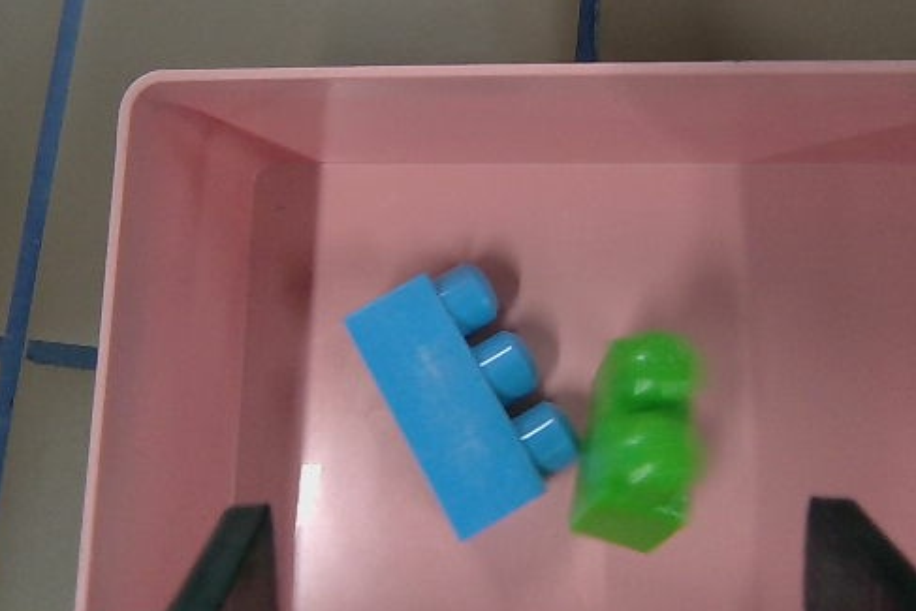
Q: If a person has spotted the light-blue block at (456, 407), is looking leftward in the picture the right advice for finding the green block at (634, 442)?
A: no
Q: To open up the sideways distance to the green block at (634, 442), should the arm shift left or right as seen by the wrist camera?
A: left
